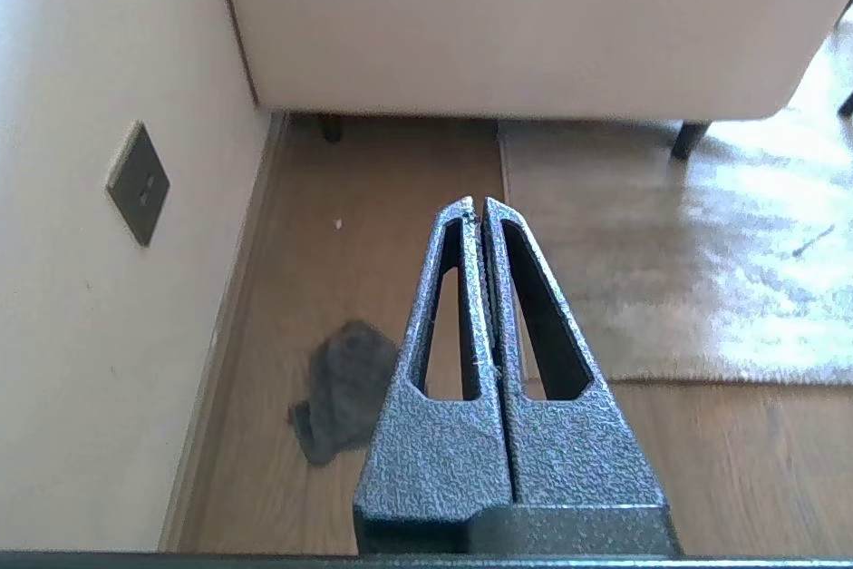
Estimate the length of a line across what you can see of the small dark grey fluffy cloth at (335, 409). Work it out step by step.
Real size ≈ 20.4 cm
Opposite edges: (314, 463), (370, 326)
Apparent size = √((370 - 314)² + (463 - 326)²) = 148 px
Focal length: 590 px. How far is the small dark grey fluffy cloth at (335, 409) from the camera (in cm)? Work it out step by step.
Depth = focal length · real size / apparent size = 590 · 20.4 / 148 = 81.3 cm
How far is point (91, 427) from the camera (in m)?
0.481
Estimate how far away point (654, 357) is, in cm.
84.1
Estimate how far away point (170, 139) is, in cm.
61.2
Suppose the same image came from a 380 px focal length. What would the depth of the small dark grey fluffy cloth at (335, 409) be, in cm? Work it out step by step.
Depth = focal length · real size / apparent size = 380 · 20.4 / 148 = 52.4 cm
